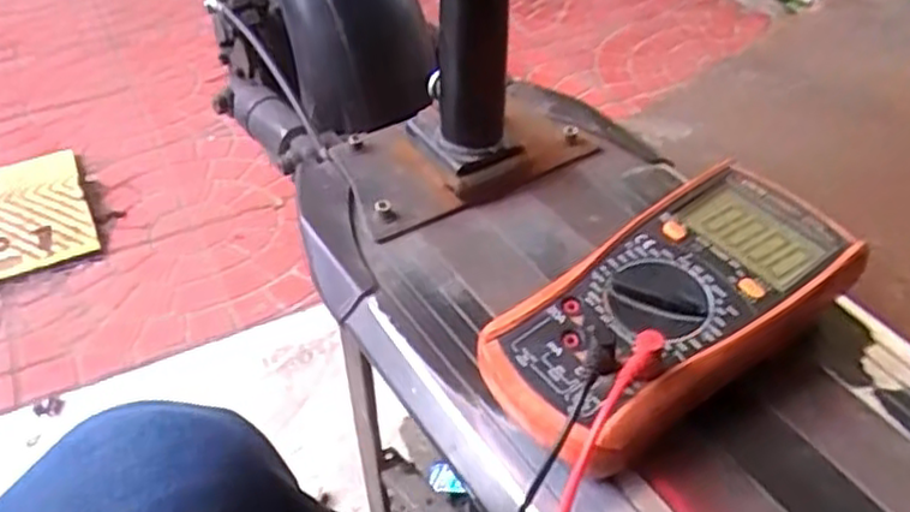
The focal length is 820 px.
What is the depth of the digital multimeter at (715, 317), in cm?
38.5
